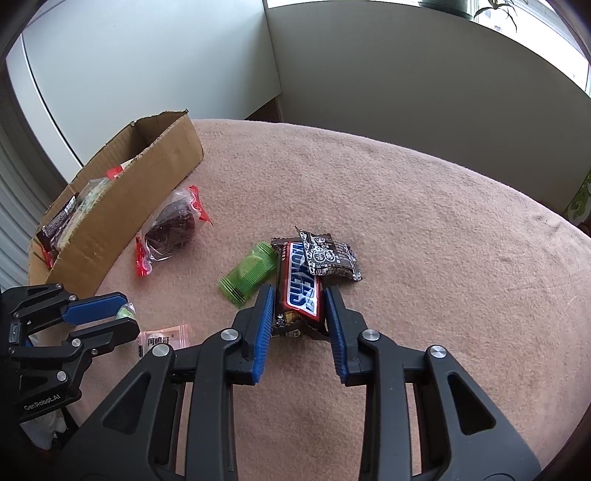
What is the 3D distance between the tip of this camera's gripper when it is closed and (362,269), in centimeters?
4.7

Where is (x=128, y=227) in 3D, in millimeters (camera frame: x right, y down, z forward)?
(-166, -7, 181)

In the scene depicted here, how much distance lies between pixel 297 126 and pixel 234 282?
0.658ft

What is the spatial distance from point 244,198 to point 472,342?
211mm

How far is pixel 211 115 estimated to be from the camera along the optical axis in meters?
0.477

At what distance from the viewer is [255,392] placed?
0.106 metres

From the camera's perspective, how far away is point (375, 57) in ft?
1.451

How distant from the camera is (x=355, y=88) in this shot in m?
0.548

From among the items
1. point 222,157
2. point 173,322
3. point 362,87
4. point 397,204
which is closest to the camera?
point 173,322

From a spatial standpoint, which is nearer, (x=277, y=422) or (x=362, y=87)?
(x=277, y=422)

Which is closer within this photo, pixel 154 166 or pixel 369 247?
pixel 369 247

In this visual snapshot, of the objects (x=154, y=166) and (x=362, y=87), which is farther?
(x=362, y=87)

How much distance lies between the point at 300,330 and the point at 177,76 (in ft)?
1.687

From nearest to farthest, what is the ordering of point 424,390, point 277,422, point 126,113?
point 424,390, point 277,422, point 126,113

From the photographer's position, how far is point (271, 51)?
1.777ft

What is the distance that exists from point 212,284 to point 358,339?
112 millimetres

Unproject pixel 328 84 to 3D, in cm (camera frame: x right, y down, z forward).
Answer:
(9.6, -44.9, 57.5)

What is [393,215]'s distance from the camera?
0.164 m

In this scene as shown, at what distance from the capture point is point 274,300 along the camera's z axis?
11.2cm

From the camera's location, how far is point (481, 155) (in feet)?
1.569

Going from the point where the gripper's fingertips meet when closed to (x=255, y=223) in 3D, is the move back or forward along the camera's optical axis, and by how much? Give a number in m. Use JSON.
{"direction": "forward", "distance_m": 0.050}

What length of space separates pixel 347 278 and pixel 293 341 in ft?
0.172

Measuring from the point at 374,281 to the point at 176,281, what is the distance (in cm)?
14.5

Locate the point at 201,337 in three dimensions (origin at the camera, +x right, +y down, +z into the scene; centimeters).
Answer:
(-6.2, 6.8, 12.9)

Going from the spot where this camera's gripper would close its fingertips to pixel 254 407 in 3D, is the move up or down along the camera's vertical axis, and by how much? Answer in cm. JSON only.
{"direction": "down", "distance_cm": 6.2}

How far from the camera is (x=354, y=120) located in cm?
64.0

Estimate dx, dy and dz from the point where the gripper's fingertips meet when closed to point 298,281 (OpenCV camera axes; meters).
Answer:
(0.000, -0.011, -0.011)
